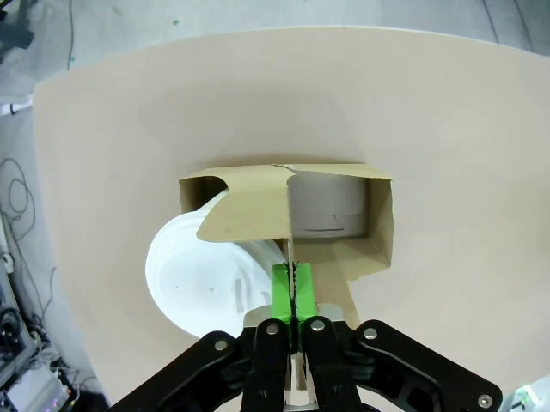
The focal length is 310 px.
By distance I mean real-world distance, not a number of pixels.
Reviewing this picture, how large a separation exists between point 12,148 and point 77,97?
1557 millimetres

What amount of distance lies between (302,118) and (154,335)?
1.123ft

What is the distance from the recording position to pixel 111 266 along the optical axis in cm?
36.9

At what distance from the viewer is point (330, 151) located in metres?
0.33

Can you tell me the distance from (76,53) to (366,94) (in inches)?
58.22

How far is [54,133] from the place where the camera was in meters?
0.33

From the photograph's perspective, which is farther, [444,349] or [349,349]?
[444,349]

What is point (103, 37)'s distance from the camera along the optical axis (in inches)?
44.25

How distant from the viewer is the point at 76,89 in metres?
0.32

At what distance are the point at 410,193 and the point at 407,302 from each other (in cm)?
14.2

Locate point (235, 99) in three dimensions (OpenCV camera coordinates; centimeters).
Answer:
(-4.3, -12.1, 32.1)

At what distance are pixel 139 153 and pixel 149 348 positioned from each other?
27.2 centimetres

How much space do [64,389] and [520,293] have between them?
2488 millimetres

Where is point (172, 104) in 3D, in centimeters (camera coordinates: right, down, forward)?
(-11.5, -12.0, 32.4)

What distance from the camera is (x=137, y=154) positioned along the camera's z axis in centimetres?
33.7

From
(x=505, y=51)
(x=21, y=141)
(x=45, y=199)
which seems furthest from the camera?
(x=21, y=141)

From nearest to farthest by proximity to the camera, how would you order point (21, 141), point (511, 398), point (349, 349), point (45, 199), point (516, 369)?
point (349, 349) → point (45, 199) → point (516, 369) → point (511, 398) → point (21, 141)

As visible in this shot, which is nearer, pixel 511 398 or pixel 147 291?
pixel 147 291

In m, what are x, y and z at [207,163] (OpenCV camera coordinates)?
(-0.075, -0.052, 0.338)

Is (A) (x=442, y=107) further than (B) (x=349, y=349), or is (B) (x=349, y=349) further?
(A) (x=442, y=107)

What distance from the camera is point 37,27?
1.12 metres

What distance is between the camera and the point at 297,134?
32.8 cm

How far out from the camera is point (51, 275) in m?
1.42
